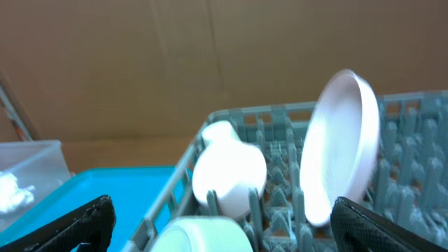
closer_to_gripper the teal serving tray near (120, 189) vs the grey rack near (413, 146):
the grey rack
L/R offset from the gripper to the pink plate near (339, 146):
14.5 cm right
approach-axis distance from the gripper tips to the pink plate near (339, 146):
17.5 cm
